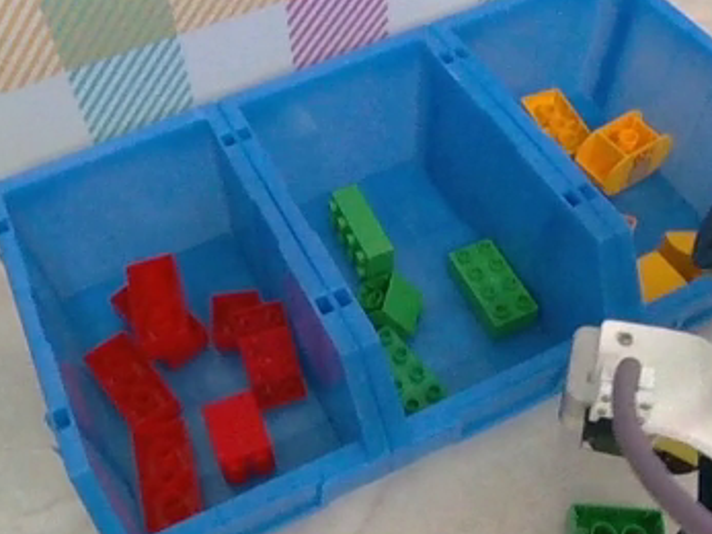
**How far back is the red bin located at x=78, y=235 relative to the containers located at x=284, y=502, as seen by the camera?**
Roughly 91 mm.

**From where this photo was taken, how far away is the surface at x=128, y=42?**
About 589 mm.

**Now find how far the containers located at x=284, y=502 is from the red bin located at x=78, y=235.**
Estimated: 223 mm.

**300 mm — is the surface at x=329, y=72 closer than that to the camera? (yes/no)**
No

